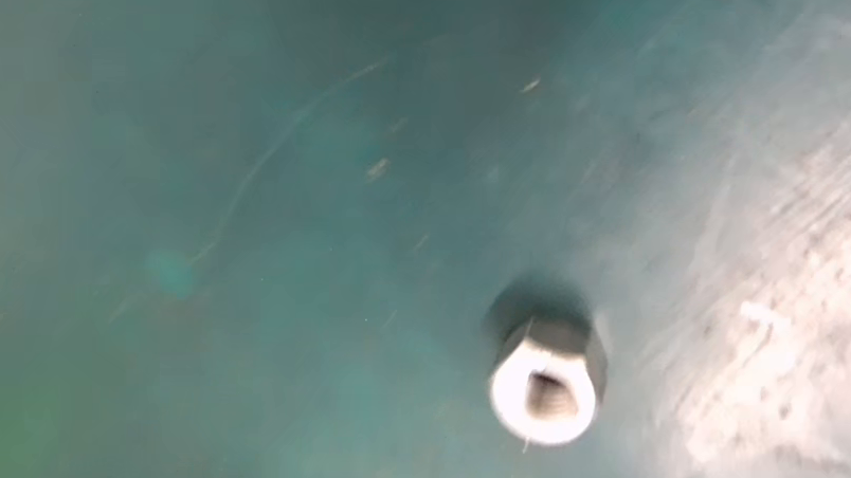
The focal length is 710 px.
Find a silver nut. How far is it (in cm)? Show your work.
Location: (550, 360)
Edges: (531, 443), (565, 320)
Size in pixels = √((565 - 531)² + (443 - 320)²) = 128 px
Actual size ≈ 2.7 cm
Depth = focal length · actual size / size in pixels = 710 · 2.7 / 128 = 15.0 cm
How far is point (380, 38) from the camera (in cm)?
14.4
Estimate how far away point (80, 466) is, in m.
0.234
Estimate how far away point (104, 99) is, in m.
0.167
